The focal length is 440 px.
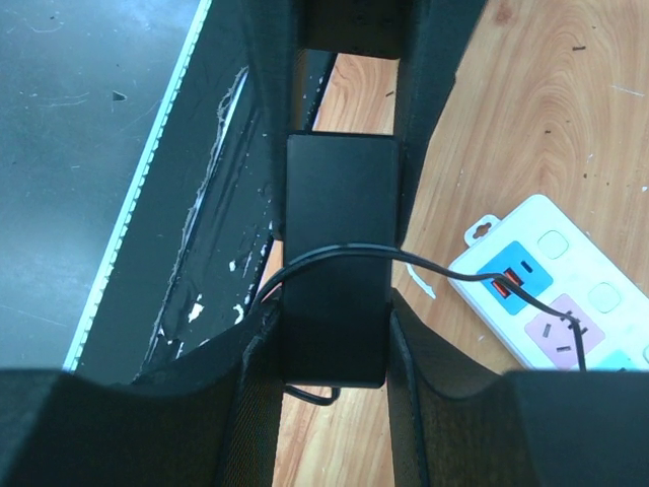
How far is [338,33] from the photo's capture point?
0.161 metres

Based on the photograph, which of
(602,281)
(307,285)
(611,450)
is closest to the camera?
(611,450)

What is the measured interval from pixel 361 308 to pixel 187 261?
255 mm

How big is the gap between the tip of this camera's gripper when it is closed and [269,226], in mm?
193

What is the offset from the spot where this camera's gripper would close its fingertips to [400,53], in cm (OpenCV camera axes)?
(2.4, -9.1, 1.5)

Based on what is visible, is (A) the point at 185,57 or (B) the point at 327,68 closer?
(B) the point at 327,68

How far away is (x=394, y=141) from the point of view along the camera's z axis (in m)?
0.110

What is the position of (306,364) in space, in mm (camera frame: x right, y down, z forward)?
(-5, 33, 121)

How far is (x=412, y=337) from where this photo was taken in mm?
99

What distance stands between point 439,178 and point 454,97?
0.205ft

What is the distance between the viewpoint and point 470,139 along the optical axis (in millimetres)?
308

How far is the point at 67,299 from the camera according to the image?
0.362m

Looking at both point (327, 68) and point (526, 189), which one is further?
point (327, 68)

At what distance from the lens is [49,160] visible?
0.390 metres

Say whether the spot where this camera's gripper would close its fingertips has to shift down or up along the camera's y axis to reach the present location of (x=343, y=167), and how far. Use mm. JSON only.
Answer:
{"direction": "up", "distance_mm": 38}

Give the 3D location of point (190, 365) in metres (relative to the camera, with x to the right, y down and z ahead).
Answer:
(-0.025, 0.023, 0.085)

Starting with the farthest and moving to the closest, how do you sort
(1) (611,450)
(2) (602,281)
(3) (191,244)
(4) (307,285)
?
1. (3) (191,244)
2. (2) (602,281)
3. (4) (307,285)
4. (1) (611,450)

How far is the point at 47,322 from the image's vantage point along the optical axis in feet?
1.192

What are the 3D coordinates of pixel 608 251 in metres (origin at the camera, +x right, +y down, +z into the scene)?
(0.187, 0.005, 0.273)

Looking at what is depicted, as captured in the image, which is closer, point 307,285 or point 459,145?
point 307,285

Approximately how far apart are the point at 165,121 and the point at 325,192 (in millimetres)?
300

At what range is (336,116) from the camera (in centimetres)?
33.6

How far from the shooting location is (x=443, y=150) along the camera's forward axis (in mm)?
311

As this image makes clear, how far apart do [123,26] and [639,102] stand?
422 millimetres

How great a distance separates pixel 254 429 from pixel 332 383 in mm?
33

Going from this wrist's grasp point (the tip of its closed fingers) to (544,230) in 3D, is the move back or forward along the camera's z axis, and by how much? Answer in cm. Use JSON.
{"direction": "forward", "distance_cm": 10.7}

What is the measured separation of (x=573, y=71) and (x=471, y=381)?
31.1 cm
